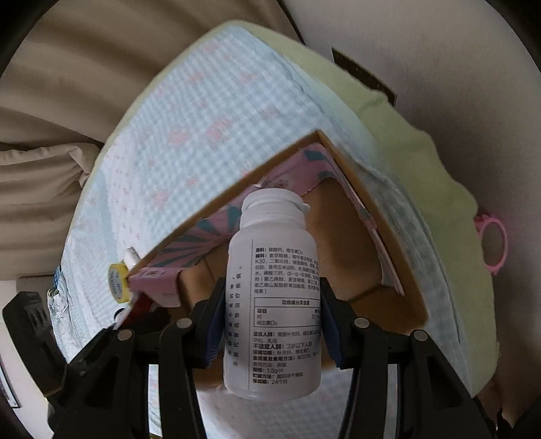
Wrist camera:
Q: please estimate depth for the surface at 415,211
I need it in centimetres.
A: approximately 19.1cm
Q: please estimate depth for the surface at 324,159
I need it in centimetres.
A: approximately 18.0cm
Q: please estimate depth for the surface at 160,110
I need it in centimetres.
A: approximately 38.1cm
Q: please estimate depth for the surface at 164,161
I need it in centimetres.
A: approximately 35.6cm
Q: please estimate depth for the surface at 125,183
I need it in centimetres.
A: approximately 42.2cm
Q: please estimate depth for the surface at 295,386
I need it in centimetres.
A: approximately 7.1cm
